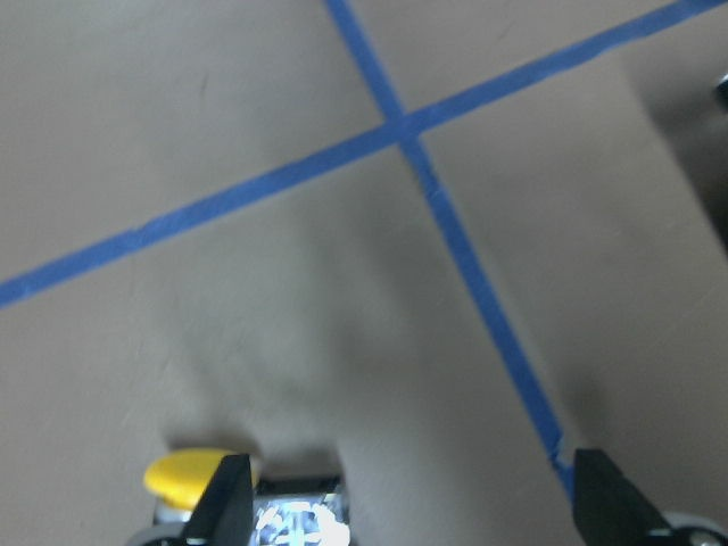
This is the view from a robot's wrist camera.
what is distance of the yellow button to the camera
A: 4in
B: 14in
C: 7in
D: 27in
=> C
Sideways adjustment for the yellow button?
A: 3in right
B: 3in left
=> B
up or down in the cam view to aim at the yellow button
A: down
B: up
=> A
